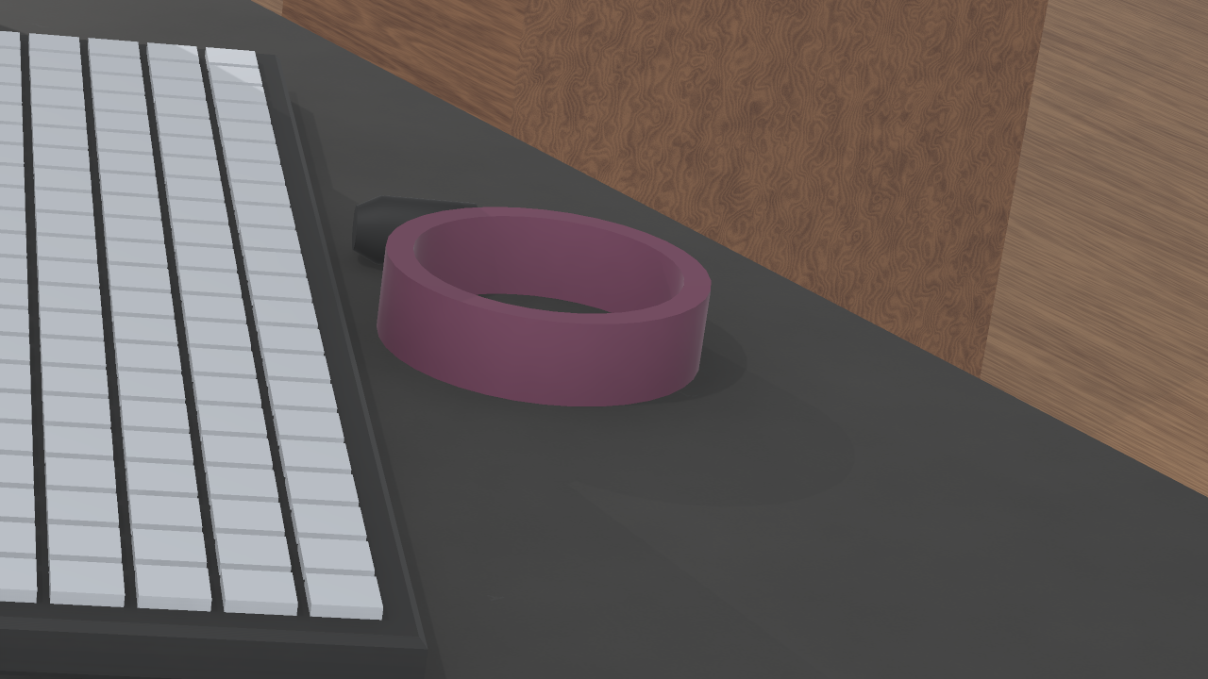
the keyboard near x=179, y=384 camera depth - 90.6cm
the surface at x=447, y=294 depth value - 97.1cm
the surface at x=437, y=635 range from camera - 83.1cm
